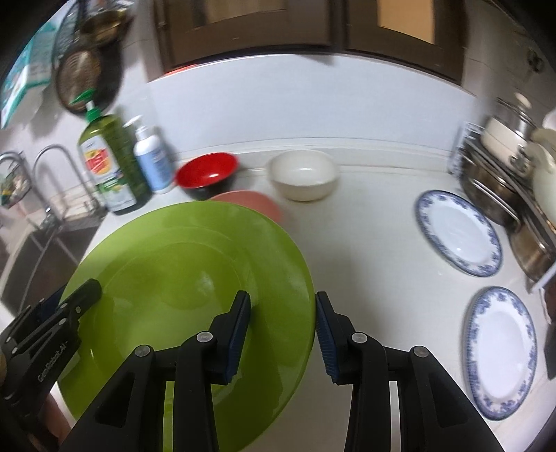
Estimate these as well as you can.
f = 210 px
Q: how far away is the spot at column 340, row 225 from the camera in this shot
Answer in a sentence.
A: The spot at column 340, row 225 sits 0.331 meters from the camera.
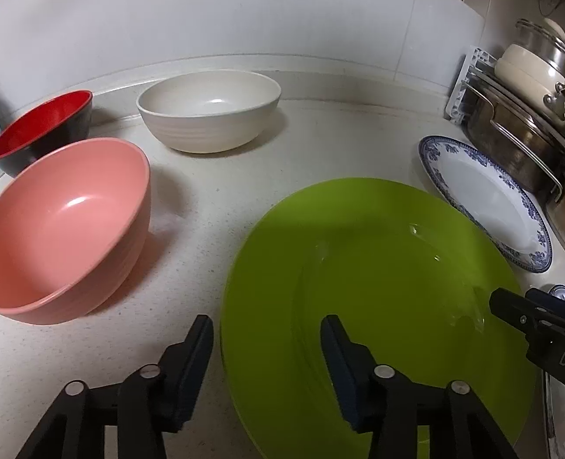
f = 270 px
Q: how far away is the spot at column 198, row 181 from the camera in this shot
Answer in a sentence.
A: The spot at column 198, row 181 sits 0.204 meters from the camera.
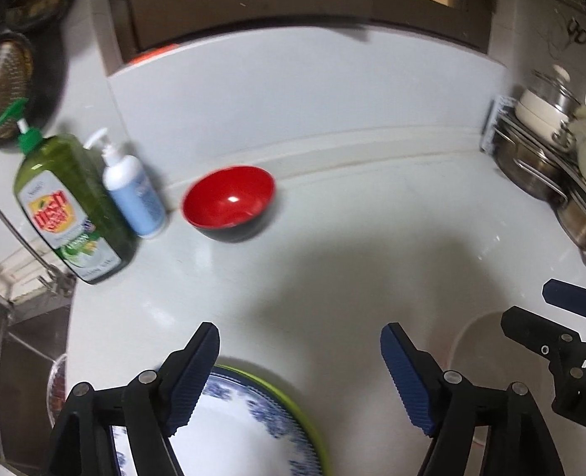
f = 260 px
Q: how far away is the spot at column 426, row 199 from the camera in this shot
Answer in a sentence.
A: The spot at column 426, row 199 sits 0.379 meters from the camera.
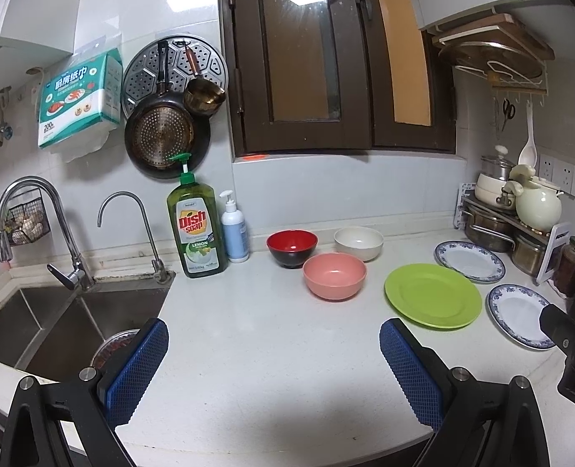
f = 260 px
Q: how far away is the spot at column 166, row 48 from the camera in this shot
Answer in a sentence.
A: The spot at column 166, row 48 sits 0.463 meters from the camera.
